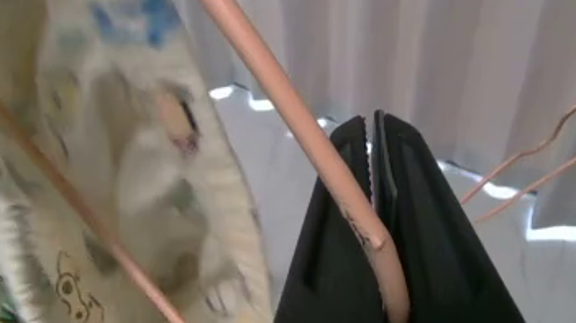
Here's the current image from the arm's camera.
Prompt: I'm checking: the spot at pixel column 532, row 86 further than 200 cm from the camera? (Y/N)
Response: N.

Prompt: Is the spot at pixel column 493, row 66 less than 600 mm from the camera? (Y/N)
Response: N.

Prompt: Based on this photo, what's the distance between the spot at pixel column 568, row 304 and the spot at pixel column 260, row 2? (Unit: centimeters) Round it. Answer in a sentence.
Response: The segment joining the spot at pixel column 568, row 304 and the spot at pixel column 260, row 2 has a length of 110 cm.

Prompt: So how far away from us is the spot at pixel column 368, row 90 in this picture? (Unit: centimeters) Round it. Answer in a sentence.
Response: The spot at pixel column 368, row 90 has a depth from the camera of 145 cm.

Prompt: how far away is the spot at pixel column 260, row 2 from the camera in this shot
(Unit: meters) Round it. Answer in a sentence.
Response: The estimated depth of the spot at pixel column 260, row 2 from the camera is 1.43 m.

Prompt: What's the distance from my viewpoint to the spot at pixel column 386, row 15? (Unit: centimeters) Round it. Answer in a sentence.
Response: The distance between the lens and the spot at pixel column 386, row 15 is 121 cm.

